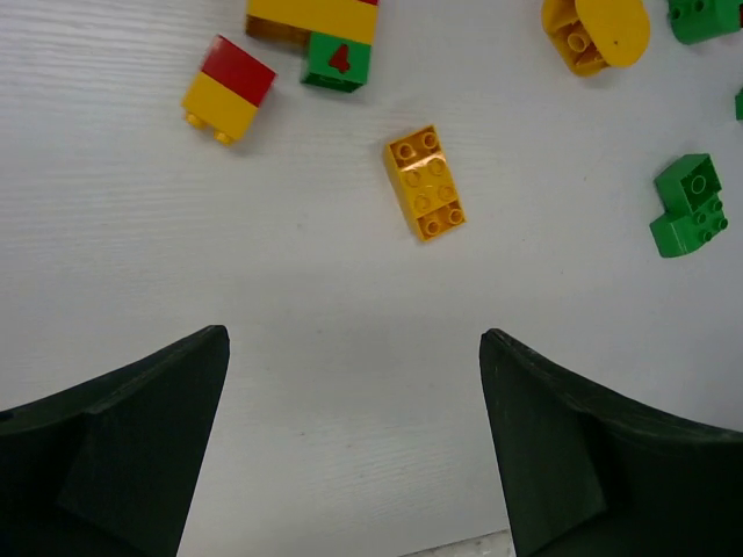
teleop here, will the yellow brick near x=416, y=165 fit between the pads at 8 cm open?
Yes.
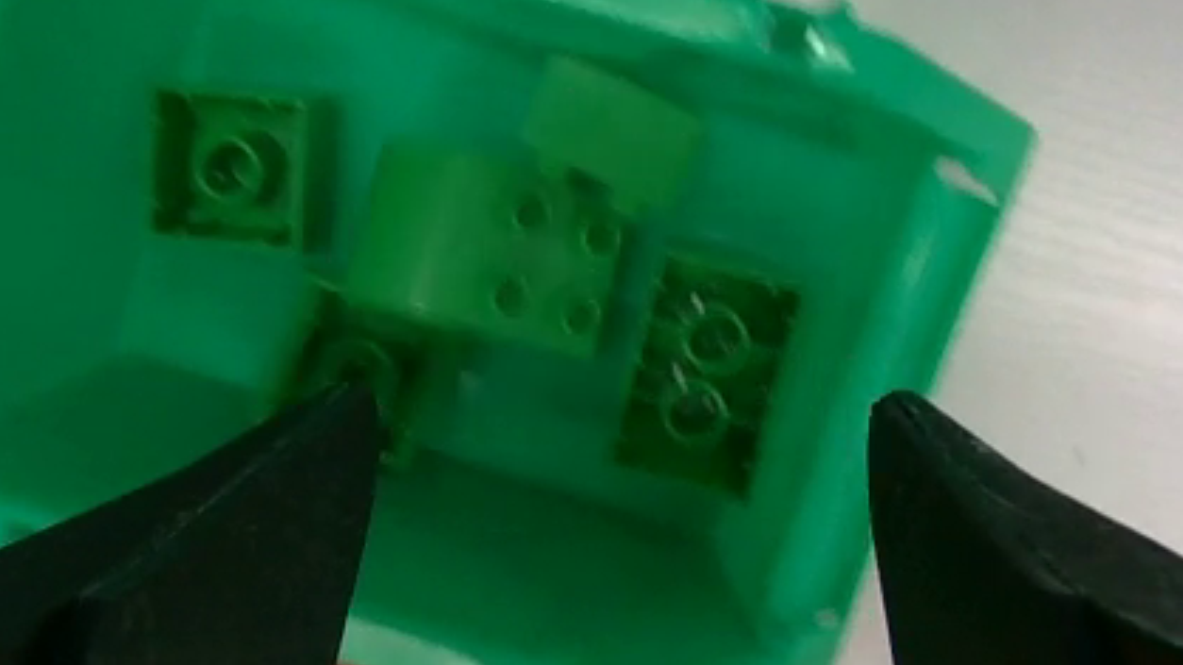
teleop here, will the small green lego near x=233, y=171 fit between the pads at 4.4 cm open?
Yes.
